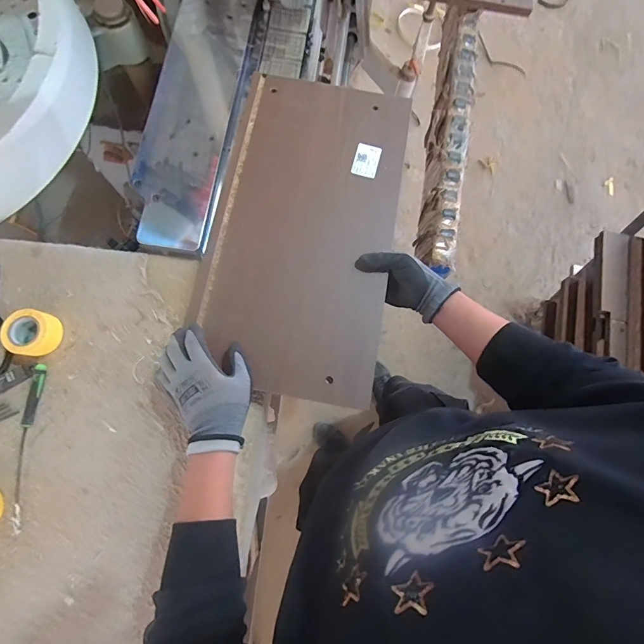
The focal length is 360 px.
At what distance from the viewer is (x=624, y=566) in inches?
6.65

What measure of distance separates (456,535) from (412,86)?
1.382m

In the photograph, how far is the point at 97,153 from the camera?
1.127 m

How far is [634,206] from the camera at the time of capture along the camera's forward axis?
1.815 metres

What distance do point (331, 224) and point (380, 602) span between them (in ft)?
1.606

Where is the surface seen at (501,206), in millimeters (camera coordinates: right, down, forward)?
(872, -563, 1751)

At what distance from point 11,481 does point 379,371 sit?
1176mm

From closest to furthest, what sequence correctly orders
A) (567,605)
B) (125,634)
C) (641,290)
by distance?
(567,605) < (125,634) < (641,290)

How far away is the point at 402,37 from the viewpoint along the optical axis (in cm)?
189.3

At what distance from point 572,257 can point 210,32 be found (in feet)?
5.759

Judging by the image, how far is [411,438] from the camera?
455 millimetres

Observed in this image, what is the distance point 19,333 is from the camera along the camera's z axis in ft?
1.738

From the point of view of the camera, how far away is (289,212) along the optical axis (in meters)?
0.582

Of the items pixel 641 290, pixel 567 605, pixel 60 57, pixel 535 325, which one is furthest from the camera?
pixel 535 325

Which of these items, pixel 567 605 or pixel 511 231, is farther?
pixel 511 231

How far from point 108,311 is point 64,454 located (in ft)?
0.712

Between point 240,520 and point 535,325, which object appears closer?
point 240,520

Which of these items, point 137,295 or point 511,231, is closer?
point 137,295

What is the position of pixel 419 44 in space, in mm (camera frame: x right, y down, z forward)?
(350, -992, 1287)

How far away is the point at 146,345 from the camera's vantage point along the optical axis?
1.820ft

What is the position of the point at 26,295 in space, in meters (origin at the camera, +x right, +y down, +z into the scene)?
(-0.463, -0.041, 0.565)

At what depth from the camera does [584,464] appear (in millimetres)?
237

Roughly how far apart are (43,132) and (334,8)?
78.2 centimetres
